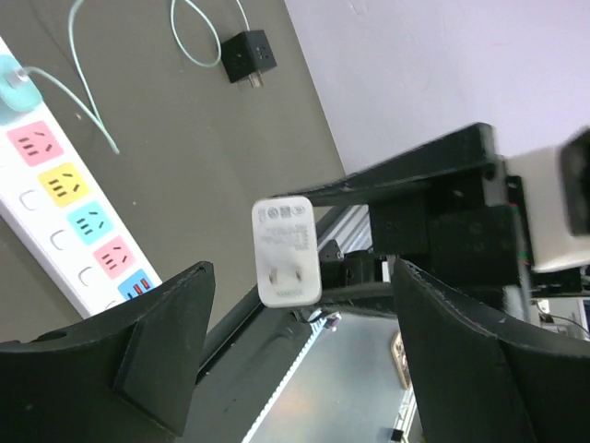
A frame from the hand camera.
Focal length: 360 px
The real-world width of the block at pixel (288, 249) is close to 3 cm.
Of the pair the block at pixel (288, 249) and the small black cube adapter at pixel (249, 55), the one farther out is the small black cube adapter.
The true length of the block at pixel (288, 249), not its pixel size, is 6 cm.
